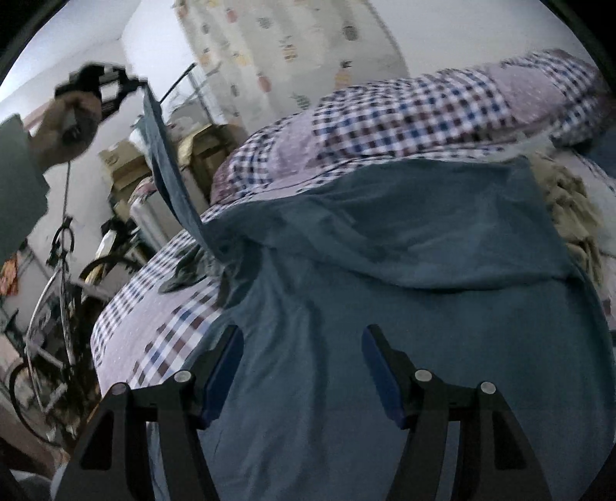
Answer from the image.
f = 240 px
### Say whether the spot at pixel (308, 262) sits closer to the lens than the spot at pixel (273, 170) does. (yes/no)
yes

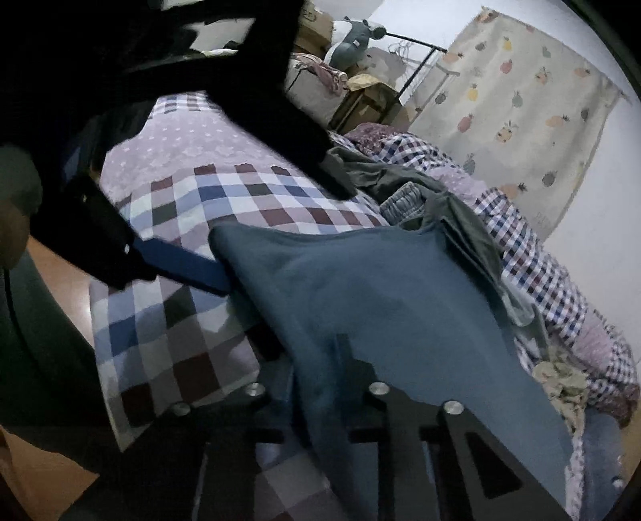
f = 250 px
### Say whether the spot at pixel (479, 160) sits closer to the lens than the spot at pixel (444, 238) does. (yes/no)
no

